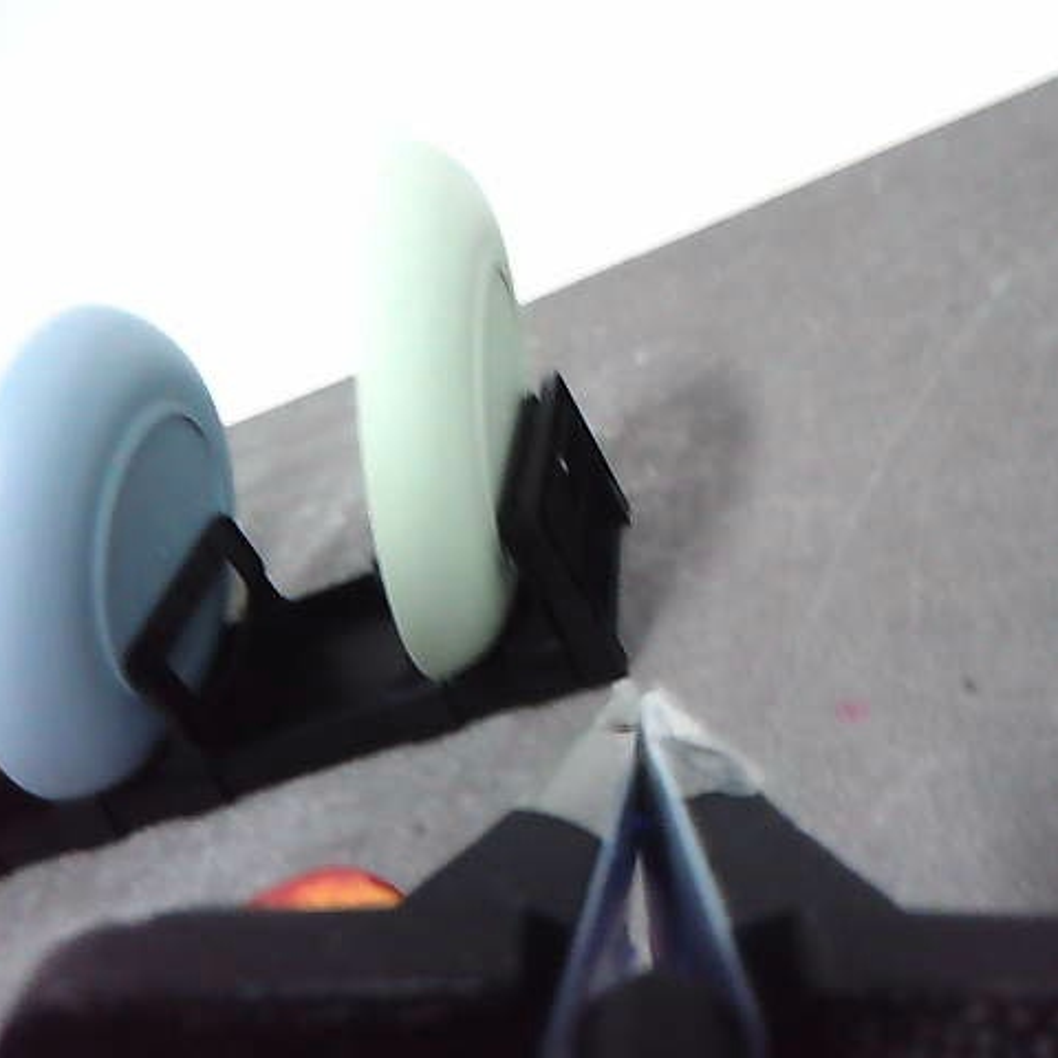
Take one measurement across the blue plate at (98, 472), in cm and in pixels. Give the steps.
Real size ≈ 18.1 cm
Edge pixels: (8, 774), (148, 324)
Size in pixels = sqrt((148 - 8)^2 + (774 - 324)^2) = 471 px
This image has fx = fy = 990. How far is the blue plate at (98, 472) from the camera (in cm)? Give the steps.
Distance from the camera = focal length * real size / size in pixels = 990 * 18.1 / 471 = 38.0 cm
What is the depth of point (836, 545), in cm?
39.1
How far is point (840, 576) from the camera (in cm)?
37.5
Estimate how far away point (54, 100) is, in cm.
72.3
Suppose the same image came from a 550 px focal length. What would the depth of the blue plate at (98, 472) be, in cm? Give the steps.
Distance from the camera = focal length * real size / size in pixels = 550 * 18.1 / 471 = 21.1 cm
